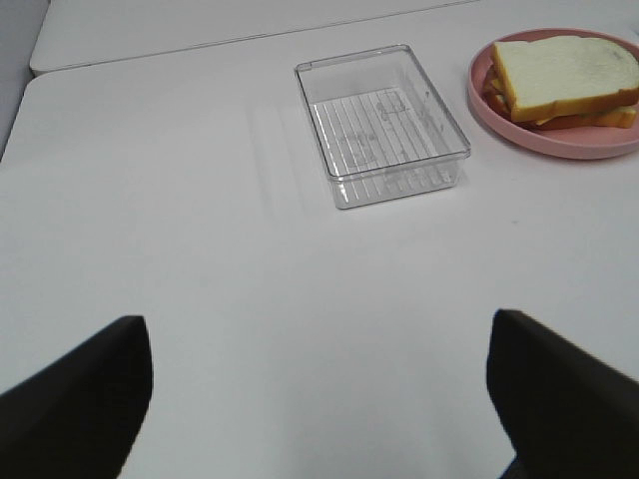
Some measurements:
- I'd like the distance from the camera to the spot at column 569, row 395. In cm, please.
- 9cm.
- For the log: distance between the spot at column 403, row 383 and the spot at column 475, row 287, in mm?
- 104mm.
